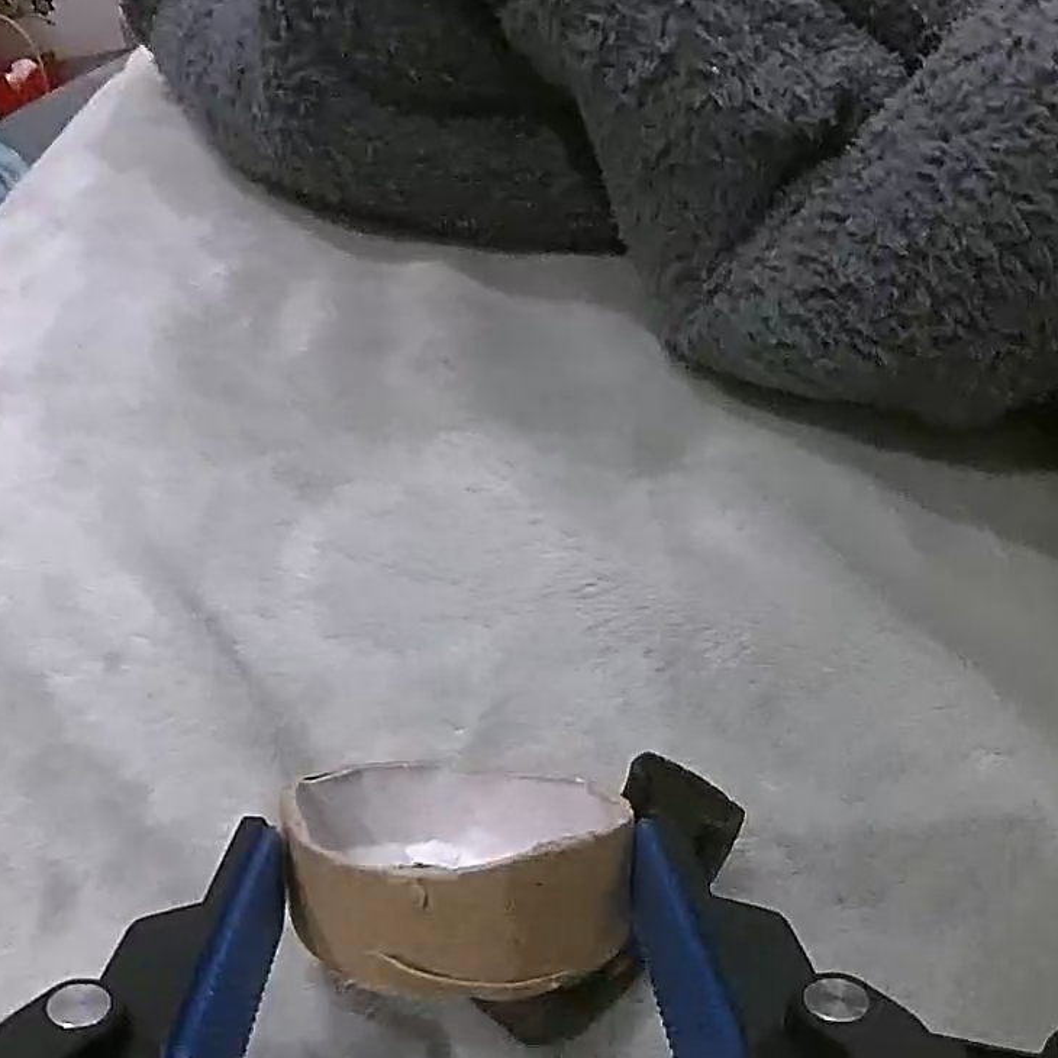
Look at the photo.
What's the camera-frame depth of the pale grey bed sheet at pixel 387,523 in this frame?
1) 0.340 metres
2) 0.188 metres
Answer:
2
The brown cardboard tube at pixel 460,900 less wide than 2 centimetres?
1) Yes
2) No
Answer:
2
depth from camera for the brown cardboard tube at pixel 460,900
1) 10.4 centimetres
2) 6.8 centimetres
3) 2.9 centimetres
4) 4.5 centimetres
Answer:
1
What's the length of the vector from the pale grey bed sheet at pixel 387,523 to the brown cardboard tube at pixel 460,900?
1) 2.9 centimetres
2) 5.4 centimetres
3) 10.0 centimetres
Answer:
3
